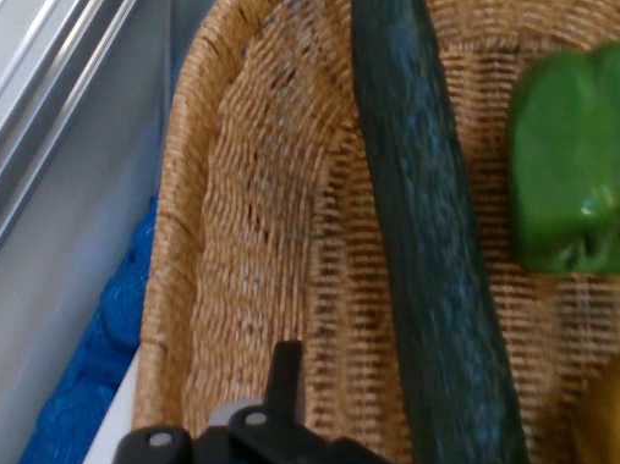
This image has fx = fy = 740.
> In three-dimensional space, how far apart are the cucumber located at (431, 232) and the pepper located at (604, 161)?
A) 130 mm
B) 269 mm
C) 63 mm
C
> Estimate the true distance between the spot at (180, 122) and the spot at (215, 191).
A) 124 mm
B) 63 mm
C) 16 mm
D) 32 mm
D
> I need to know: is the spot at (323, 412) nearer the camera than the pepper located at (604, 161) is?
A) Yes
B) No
B
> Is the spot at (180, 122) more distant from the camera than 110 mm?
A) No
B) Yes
B
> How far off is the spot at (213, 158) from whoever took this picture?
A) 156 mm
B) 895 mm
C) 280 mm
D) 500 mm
C
